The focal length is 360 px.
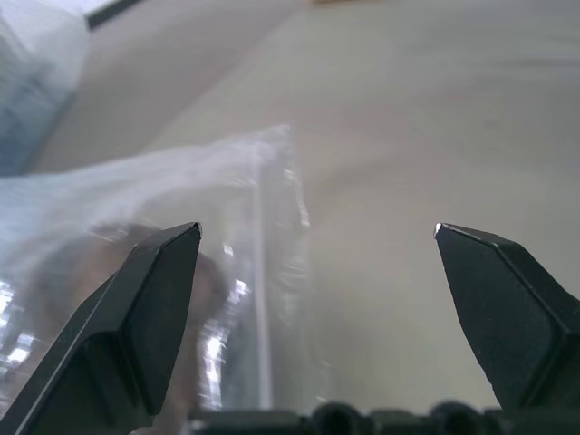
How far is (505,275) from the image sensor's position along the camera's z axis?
0.242 ft

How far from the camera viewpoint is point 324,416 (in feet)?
0.184

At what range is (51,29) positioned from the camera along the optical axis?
421 millimetres

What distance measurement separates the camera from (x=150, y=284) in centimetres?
7.0

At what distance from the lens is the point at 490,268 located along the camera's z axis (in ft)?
0.258

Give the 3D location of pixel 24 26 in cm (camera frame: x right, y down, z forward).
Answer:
(-29.1, -21.5, 38.8)

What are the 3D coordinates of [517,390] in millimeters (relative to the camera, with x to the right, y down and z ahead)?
(45, 34, 69)

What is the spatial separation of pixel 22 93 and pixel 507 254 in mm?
456

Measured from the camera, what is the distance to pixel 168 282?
77mm

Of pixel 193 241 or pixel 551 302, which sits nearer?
pixel 551 302

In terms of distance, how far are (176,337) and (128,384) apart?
0.055 feet

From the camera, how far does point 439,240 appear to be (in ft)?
0.342

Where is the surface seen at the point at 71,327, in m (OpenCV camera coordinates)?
(-0.038, 0.019, 0.062)

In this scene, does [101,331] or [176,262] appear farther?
[176,262]

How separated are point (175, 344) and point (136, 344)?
1.8 centimetres

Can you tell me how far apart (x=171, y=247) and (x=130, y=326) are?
23 millimetres

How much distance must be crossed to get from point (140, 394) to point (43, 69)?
0.463m

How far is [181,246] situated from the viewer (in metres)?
0.089

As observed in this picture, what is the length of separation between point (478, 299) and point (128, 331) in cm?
7.6

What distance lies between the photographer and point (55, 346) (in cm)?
5.9
